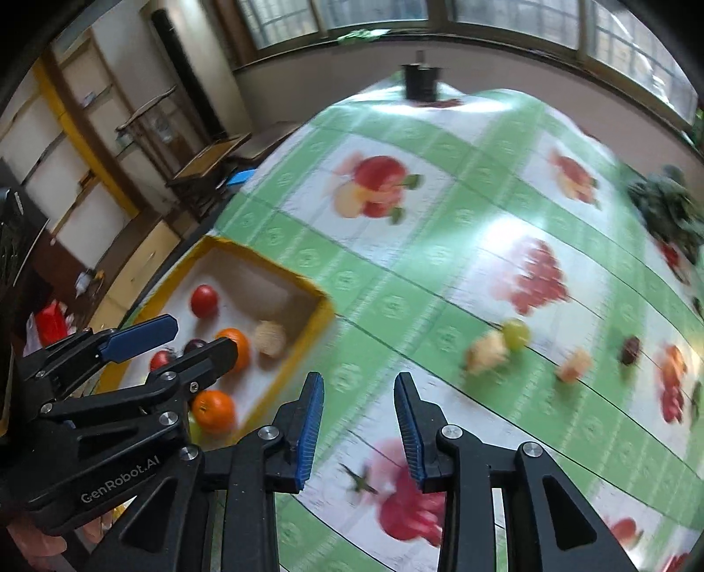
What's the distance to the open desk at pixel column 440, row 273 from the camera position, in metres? The depth is 0.228 m.
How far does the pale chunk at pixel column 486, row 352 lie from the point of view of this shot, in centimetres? 16.1 cm.
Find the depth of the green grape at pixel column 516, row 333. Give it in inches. 6.7 in or so.
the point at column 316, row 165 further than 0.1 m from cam yes
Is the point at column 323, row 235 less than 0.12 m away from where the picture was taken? no
